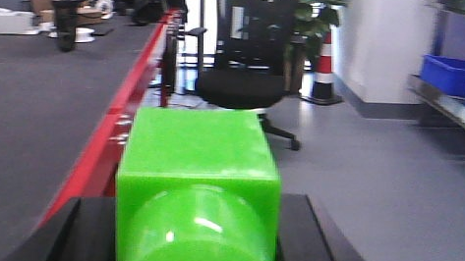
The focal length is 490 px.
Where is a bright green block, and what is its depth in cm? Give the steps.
Location: (199, 182)
Opposite edges: (117, 226), (276, 228)
Size in the image = √((276 − 117)² + (228 − 226)²) = 159 px
Actual size ≈ 3.0 cm
Distance = focal length × actual size ÷ size in the image = 490 × 3.0 ÷ 159 = 9.2 cm
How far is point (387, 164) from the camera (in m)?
3.159
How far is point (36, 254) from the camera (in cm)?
9.3
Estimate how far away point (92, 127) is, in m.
0.955
